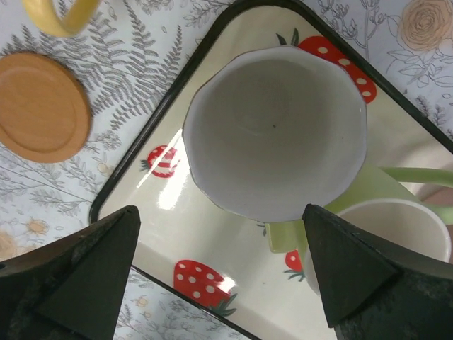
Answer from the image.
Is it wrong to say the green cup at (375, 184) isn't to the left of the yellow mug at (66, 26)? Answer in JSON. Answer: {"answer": "no"}
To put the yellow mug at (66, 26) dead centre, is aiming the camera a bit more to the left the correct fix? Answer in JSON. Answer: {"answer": "yes"}
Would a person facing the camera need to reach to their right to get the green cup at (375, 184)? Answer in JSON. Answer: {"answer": "no"}
